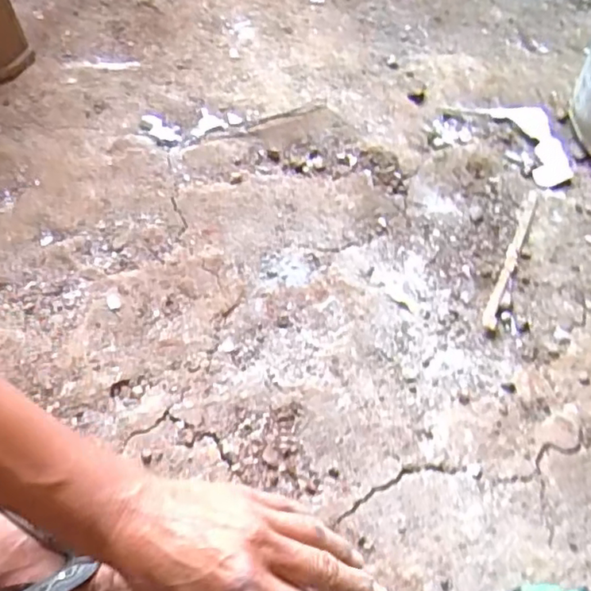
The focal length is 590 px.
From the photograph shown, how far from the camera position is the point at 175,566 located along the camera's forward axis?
13.74 inches

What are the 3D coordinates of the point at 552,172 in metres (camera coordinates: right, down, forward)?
(0.311, -0.148, 0.716)

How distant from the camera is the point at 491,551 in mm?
489

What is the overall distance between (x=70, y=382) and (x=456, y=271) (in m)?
0.410

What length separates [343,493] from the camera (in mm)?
513

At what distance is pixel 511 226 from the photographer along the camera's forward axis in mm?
676

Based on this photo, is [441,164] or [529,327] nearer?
[529,327]

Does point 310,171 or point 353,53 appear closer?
point 310,171

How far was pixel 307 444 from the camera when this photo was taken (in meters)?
0.532

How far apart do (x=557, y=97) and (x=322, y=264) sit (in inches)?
16.03

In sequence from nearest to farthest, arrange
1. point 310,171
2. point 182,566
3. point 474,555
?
point 182,566 < point 474,555 < point 310,171

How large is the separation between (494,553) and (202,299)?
348mm

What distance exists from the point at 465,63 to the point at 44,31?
56.3 cm

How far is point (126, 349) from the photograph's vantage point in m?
0.561

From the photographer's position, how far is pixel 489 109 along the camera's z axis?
0.757 m

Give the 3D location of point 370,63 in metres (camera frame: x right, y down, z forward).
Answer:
(0.101, -0.311, 0.795)

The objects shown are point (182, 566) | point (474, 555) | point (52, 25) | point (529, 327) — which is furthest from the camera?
point (52, 25)

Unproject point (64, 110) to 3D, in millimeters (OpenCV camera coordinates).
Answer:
(-277, -222, 711)

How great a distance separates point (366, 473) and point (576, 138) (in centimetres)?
51.8

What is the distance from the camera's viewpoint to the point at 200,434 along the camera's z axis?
52.9 centimetres

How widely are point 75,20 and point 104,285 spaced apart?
431mm

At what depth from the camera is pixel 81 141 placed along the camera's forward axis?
0.683 m

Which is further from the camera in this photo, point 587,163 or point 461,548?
point 587,163
